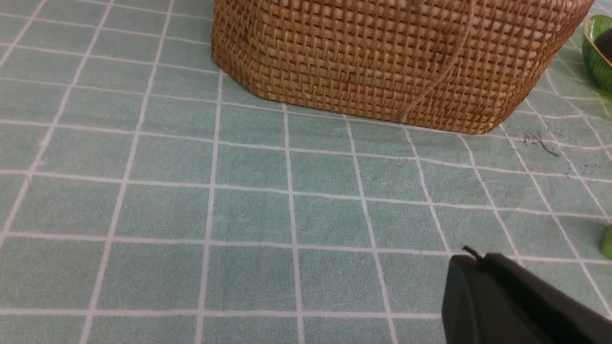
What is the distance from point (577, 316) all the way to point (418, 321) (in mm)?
151

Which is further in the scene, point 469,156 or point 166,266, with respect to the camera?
point 469,156

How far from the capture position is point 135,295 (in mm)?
201

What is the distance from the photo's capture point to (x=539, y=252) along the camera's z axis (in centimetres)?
29.1

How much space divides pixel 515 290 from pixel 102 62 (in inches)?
12.53

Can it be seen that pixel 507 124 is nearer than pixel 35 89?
No

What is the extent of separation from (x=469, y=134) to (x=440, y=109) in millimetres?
66

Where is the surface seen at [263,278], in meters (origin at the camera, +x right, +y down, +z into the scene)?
(-0.024, 0.053, 0.224)

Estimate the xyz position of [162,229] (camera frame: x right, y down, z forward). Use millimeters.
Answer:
(-78, 28, 231)

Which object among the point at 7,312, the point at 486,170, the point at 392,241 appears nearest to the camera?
the point at 7,312

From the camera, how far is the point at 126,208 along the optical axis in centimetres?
23.5

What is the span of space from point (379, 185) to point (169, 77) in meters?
0.18

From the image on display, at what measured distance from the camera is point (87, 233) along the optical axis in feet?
0.71

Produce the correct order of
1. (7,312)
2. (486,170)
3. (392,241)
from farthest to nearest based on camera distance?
(486,170) → (392,241) → (7,312)

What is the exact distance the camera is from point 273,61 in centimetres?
30.0

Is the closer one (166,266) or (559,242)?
(166,266)

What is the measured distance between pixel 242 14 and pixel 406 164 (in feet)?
0.52

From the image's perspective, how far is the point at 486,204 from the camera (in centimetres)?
31.4

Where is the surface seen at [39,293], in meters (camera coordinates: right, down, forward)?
(-0.119, 0.052, 0.191)

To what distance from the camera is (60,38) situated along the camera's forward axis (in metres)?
0.33

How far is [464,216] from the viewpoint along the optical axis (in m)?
0.30

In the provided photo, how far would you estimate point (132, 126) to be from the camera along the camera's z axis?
280 millimetres

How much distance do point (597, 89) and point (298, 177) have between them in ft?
1.30
